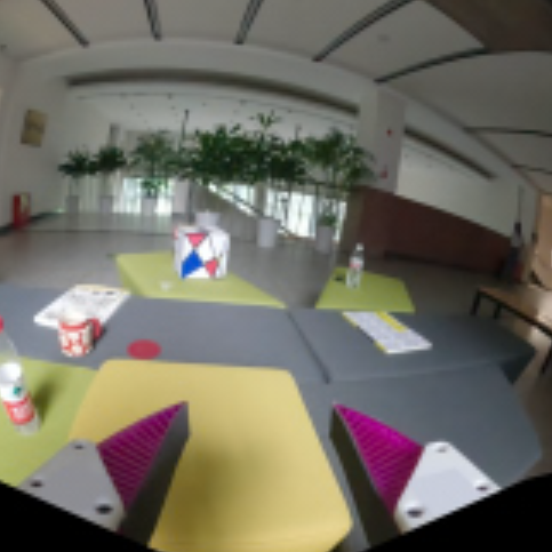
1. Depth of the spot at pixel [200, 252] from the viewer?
Looks like 1.27 m.
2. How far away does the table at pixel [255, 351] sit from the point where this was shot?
Estimated at 0.81 m.
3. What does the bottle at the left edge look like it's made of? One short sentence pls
It looks like clear plastic.
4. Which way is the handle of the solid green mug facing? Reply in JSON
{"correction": "the mug is red and white, not solid green", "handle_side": "right"}
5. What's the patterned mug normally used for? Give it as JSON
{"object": "mug", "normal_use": "holding drinks"}
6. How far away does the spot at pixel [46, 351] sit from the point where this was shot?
It's 0.59 m away.
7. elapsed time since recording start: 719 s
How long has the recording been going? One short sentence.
It's been going for 719 s.
